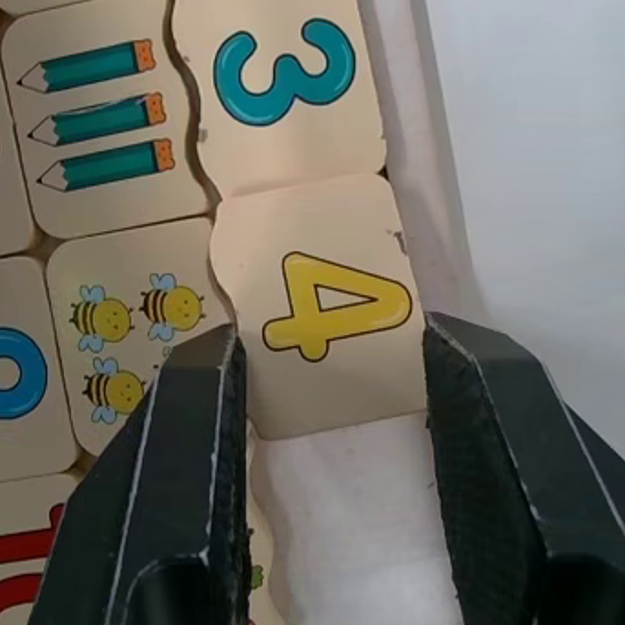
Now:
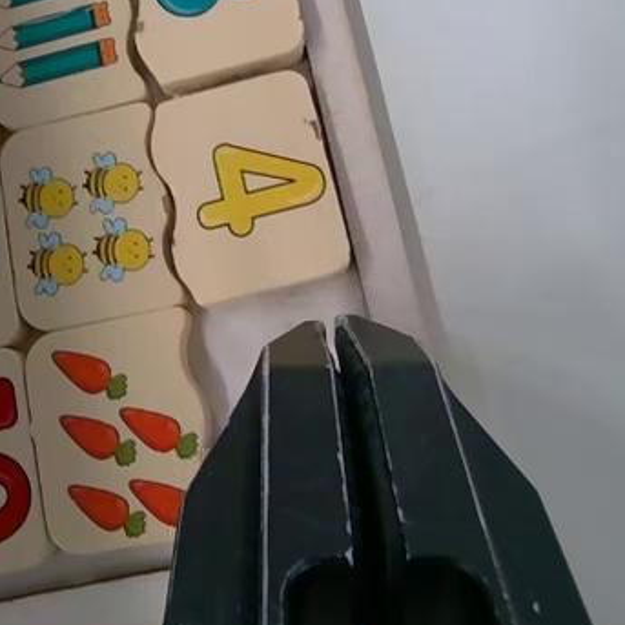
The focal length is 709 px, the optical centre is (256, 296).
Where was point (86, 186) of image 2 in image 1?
[143, 309]
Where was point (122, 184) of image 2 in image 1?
[183, 310]
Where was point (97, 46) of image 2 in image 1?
[151, 147]
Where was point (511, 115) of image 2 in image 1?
[598, 251]
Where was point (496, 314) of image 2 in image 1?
hidden
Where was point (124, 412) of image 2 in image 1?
hidden
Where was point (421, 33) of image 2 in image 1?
[511, 152]
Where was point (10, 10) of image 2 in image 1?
[47, 95]
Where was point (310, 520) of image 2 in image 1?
on the gripper
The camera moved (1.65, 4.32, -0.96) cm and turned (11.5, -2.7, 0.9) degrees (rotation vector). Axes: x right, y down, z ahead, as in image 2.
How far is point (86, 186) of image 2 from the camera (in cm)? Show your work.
Match in image 1: (143, 309)
Lens distortion: small
Corrected for the turn = (143, 309) rotated by (-11.5, 2.7, -0.9) degrees = (176, 455)
Shift in y = 455 - 186 = 269 px
Pixels from centre = 455 - 296 = 159 px
Depth = (focal length * move down - pixels from centre * move ahead) / shift = (709 * 4.32 - 159 * (-0.96)) / 269 = (3062.88 - (-152.64)) / 269 = 3215.52 / 269 = 12.0 cm
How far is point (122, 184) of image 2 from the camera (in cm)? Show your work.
Match in image 1: (183, 310)
Lens distortion: small
Corrected for the turn = (183, 310) rotated by (-11.5, 2.7, -0.9) degrees = (217, 455)
Shift in y = 455 - 184 = 271 px
Pixels from centre = 455 - 296 = 159 px
Depth = (focal length * move down - pixels from centre * move ahead) / shift = (709 * 4.32 - 159 * (-0.96)) / 271 = (3062.88 - (-152.64)) / 271 = 3215.52 / 271 = 11.9 cm
